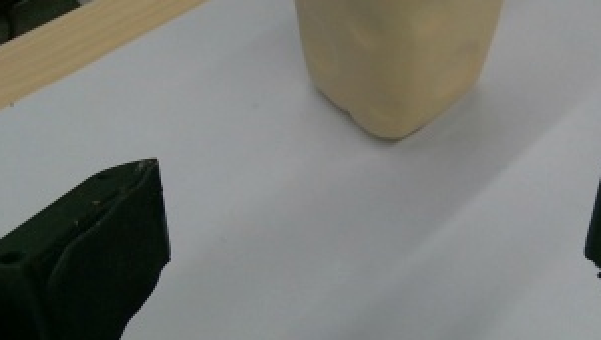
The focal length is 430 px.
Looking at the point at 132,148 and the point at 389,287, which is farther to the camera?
the point at 132,148

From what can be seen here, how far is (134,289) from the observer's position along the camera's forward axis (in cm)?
8.3

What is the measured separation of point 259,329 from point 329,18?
144mm

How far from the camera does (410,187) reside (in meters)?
0.22

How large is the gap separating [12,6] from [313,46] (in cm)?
159.3

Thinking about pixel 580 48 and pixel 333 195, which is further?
pixel 580 48

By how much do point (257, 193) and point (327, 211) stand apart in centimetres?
4.0

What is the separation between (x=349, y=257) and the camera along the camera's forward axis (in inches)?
8.26

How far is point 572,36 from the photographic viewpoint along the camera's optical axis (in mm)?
263

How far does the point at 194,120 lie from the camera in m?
0.27

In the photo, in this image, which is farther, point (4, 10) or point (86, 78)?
point (4, 10)

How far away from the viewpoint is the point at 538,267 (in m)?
0.19

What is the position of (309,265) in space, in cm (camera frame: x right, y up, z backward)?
(0.5, -4.7, -21.1)

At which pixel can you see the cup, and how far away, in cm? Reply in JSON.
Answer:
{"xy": [399, 28], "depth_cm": 16.6}

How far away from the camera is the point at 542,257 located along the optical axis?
19.5 centimetres

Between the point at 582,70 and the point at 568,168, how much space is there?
0.07m

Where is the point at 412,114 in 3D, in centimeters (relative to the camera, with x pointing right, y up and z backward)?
(5.8, 2.8, -21.6)

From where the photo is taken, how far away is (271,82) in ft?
0.91
